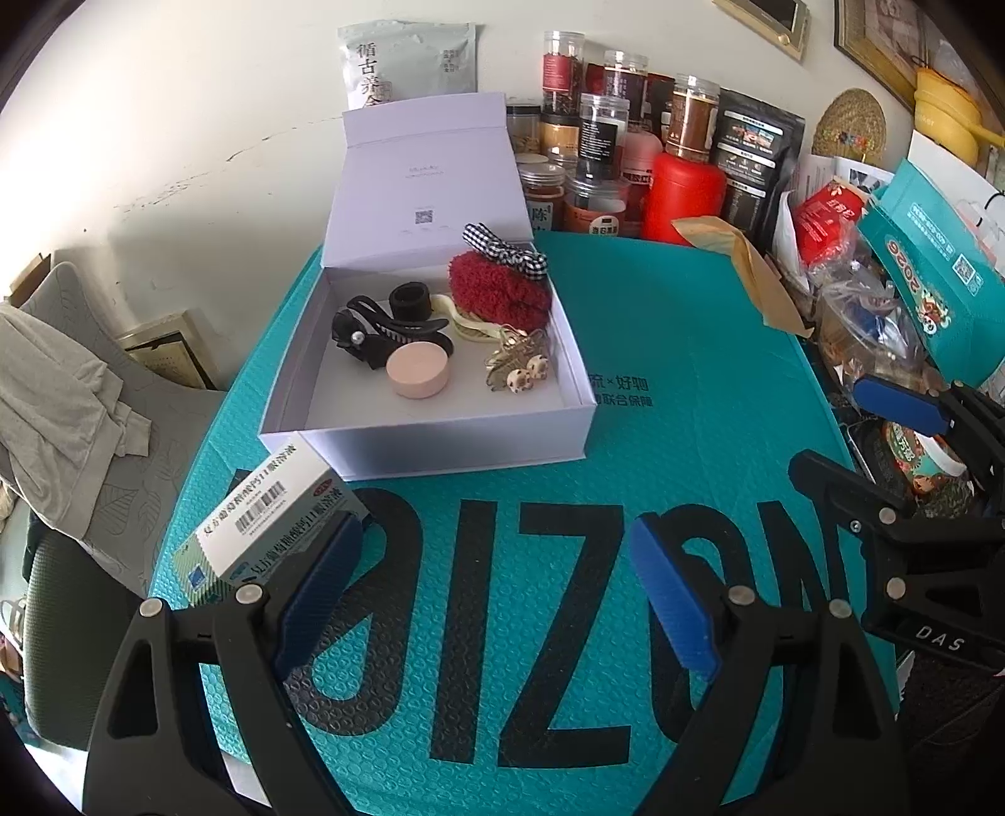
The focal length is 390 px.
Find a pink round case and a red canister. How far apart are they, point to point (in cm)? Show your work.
Pink round case: at (418, 374), depth ≈ 30.5 cm
Red canister: at (685, 195), depth ≈ 38.8 cm
Offset across the image ≈ 37.9 cm
Depth offset = 38.8 − 30.5 = 8.3 cm
Total distance = √(offset across the image² + depth offset²) = √(37.9² + 8.3²) = 38.8 cm
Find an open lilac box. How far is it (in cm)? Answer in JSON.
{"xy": [434, 434], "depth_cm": 24.0}
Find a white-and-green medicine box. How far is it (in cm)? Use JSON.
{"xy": [264, 515], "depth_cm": 17.2}
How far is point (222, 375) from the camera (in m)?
0.767
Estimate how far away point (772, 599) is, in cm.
19.4
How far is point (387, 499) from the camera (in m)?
0.260
